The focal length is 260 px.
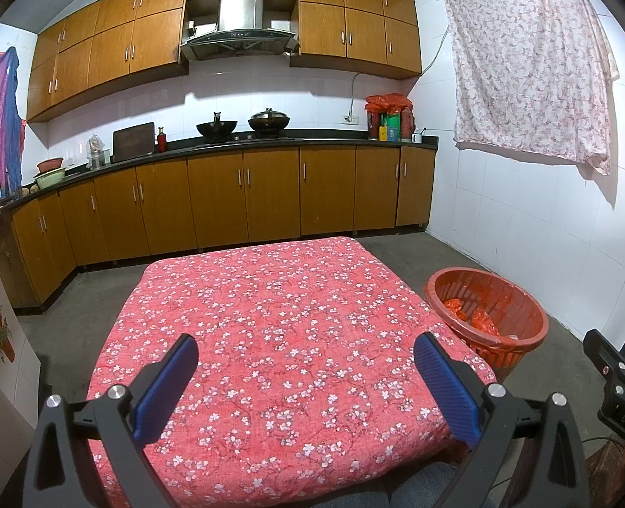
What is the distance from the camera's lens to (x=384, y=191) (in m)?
1.970

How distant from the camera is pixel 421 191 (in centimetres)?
205.3

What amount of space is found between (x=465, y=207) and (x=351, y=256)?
1.600 meters

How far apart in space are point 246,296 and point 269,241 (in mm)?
1495

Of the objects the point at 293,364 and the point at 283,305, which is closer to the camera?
the point at 293,364

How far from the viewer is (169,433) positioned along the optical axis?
19.9 cm

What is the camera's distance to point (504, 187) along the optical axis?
1.327 m

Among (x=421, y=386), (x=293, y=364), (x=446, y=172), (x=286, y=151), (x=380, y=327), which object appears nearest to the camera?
(x=421, y=386)

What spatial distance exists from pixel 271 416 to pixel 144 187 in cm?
176.7

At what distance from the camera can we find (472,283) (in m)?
0.544

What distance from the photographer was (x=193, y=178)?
1564 millimetres

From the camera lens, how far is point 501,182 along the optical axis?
1.347 metres

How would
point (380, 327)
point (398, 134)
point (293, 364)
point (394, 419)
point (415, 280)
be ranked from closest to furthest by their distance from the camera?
point (394, 419) → point (293, 364) → point (380, 327) → point (415, 280) → point (398, 134)

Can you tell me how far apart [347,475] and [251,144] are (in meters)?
1.738

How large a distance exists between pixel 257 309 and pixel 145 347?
19.5 centimetres

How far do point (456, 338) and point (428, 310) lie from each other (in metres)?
0.079

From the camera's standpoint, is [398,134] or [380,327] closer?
[380,327]

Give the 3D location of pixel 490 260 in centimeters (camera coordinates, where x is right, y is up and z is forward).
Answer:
(125.4, -3.2, 153.6)

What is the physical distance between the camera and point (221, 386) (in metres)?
0.271

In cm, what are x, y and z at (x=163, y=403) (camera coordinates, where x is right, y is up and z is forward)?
(-5.2, -5.1, 6.9)

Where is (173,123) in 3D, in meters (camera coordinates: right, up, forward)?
(-1.173, 1.129, 1.800)

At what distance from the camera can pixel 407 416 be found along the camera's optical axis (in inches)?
9.05
